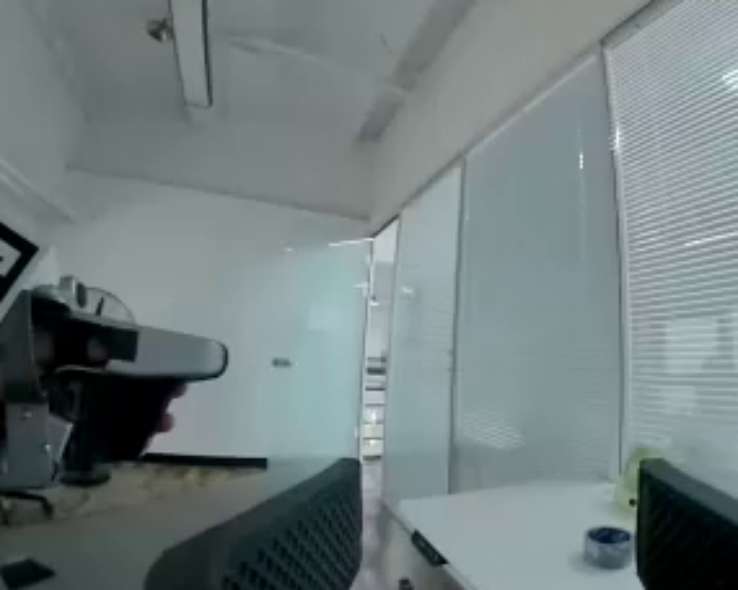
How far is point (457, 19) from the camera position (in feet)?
7.334

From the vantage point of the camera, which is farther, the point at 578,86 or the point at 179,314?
the point at 179,314

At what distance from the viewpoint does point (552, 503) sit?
84.6 centimetres

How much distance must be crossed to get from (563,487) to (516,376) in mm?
534

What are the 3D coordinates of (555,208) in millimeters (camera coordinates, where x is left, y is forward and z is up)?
(-668, 1293, 320)

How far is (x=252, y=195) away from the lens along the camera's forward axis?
12.018ft

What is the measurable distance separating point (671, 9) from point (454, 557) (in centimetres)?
158.1

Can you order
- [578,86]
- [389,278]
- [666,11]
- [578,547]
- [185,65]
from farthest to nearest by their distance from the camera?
1. [389,278]
2. [185,65]
3. [578,86]
4. [666,11]
5. [578,547]

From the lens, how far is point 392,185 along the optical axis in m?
3.176

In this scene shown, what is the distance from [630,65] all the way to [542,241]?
2.347 ft

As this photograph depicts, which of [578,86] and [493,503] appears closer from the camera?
[493,503]

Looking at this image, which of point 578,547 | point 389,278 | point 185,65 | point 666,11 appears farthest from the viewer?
point 389,278

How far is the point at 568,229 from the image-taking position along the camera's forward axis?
121.5 centimetres

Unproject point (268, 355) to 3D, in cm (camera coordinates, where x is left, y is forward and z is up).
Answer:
(86.9, 349.9, -51.6)

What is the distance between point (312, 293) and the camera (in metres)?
3.629

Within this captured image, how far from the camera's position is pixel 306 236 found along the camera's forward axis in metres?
3.698

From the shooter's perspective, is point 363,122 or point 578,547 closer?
point 578,547

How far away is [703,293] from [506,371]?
2.901 ft

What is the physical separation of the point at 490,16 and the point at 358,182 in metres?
2.146

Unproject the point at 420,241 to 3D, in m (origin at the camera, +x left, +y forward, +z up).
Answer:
(-0.327, 2.541, 0.344)

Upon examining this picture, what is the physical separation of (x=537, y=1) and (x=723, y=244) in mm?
1557

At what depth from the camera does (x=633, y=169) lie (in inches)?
37.10

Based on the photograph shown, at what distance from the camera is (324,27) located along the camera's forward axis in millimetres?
2432
